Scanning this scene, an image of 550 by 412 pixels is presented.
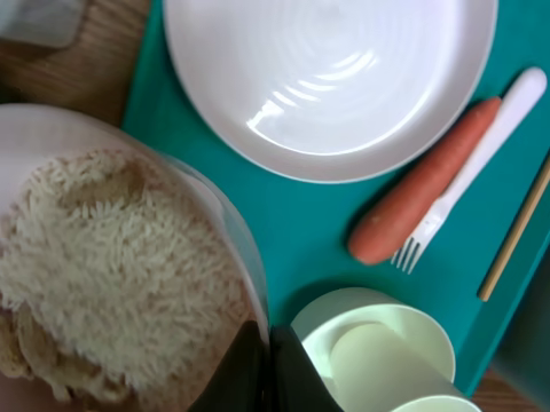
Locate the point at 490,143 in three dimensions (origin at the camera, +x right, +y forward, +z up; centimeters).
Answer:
(14.1, 24.5, 4.1)

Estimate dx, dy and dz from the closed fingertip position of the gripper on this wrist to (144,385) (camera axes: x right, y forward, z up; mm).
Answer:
(-36, 14, -19)

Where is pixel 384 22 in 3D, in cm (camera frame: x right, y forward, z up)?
(6.5, 22.1, 10.9)

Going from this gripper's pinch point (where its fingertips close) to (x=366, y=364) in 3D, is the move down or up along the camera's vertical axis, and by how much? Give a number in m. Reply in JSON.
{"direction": "down", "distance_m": 0.068}

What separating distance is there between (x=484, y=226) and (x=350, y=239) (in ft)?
0.35

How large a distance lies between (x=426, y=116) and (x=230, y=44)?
127mm

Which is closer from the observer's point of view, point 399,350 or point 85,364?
point 85,364

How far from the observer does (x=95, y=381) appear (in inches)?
4.29

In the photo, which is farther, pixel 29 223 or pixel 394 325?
pixel 394 325

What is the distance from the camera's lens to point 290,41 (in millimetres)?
219

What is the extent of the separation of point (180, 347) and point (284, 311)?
164mm

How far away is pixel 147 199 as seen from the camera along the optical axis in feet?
0.36

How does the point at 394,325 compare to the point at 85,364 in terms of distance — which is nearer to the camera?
the point at 85,364

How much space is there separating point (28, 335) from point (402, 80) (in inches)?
8.95

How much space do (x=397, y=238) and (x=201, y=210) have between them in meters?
0.16

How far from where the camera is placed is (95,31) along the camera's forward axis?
20.7 centimetres

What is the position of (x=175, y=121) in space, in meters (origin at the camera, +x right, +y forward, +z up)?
(-0.060, 0.224, 0.051)

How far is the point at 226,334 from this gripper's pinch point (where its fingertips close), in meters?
0.02

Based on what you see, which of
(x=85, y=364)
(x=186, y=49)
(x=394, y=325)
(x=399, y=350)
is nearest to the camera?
(x=85, y=364)

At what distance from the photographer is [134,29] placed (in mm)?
210

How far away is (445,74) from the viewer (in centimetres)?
22.7

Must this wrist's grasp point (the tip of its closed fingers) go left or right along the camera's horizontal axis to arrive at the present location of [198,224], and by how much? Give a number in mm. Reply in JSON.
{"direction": "left", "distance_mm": 20}

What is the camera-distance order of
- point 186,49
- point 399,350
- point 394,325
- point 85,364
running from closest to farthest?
point 85,364
point 186,49
point 399,350
point 394,325

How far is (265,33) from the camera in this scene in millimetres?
216

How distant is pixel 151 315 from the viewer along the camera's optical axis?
10.9cm

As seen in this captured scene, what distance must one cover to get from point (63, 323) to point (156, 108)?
0.472 ft

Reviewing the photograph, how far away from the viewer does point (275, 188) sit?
0.798ft
